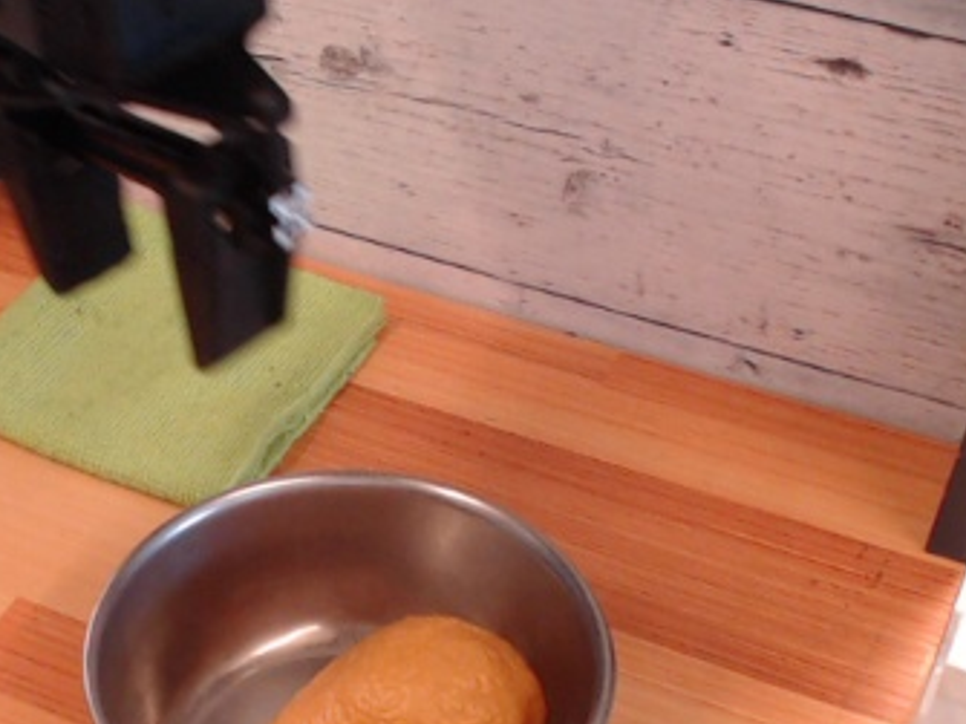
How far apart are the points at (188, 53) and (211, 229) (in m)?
0.041
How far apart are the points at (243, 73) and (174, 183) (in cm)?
2.7
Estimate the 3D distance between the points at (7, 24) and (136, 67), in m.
0.049
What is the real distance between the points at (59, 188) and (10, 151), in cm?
1.6
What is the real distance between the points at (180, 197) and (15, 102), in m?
0.063
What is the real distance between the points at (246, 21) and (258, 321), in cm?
6.8
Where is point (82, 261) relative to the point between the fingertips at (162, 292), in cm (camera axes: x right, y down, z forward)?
-2.1, -1.0, 1.2
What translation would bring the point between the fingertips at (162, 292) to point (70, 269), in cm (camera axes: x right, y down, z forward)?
-2.4, -0.7, 1.1
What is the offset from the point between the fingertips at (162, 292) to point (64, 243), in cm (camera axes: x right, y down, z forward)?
-2.5, -1.3, 0.6
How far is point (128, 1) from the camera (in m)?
0.367
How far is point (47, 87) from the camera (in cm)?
41.8
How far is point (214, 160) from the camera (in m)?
0.375
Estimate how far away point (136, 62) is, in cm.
37.5
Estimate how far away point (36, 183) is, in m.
0.422
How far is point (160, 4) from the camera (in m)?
0.373
